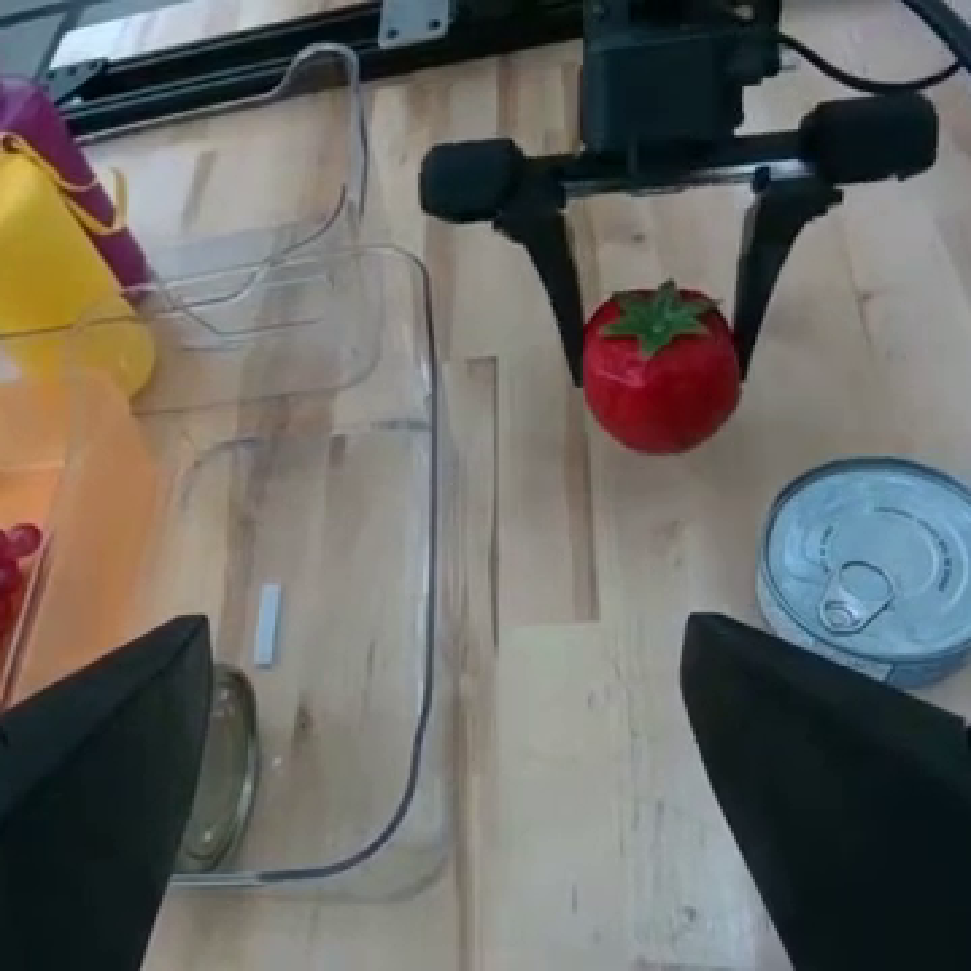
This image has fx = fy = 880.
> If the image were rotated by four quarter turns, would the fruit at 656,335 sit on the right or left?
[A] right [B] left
A
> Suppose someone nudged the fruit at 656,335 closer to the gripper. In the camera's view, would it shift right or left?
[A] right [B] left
B
